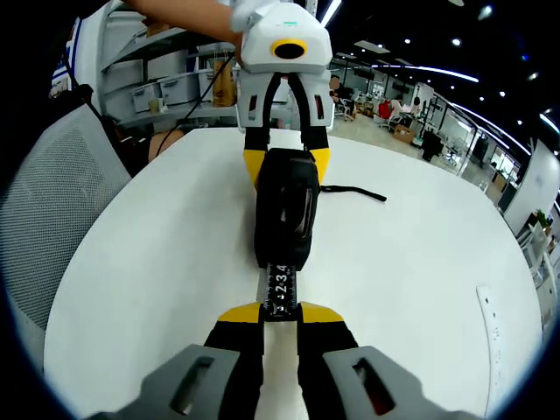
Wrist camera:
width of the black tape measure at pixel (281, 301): 2 centimeters
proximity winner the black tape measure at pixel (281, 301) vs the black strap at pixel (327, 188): The black tape measure
